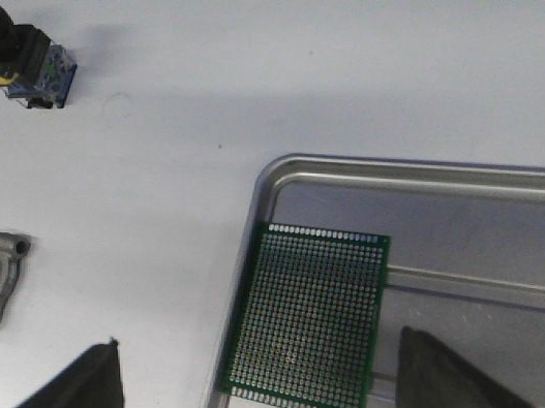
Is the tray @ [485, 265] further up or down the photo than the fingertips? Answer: up
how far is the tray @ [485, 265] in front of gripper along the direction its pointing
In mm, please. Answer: 93 millimetres
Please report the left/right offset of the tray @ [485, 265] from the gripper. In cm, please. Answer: 9.2 centimetres to the right
